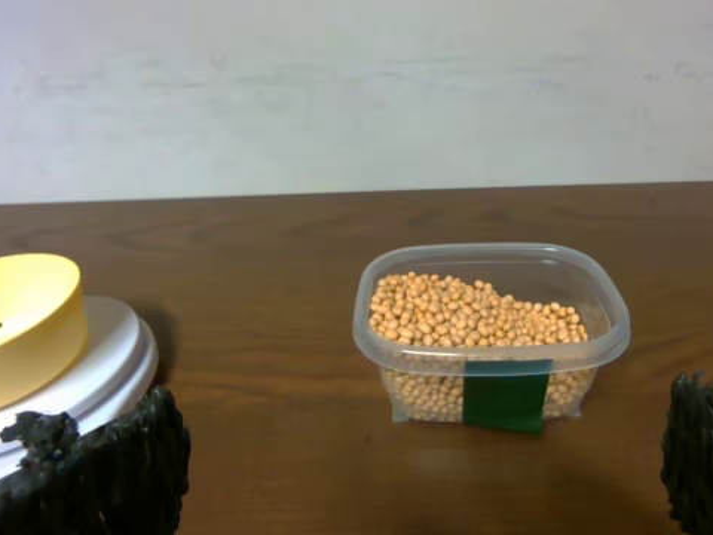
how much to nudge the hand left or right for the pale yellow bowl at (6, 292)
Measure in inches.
10.8in to the left
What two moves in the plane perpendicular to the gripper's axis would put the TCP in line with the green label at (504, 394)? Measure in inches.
1.9in to the right, 4.1in down
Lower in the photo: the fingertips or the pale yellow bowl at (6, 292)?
the fingertips
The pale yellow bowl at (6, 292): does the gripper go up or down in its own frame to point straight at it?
down
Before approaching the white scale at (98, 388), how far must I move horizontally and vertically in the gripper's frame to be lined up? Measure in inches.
7.5in to the left, 4.5in down
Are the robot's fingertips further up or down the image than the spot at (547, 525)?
up
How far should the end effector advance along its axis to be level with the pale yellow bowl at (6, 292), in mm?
~208mm
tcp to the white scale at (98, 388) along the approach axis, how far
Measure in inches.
~6.1in
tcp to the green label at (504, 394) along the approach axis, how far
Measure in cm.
~14.1cm
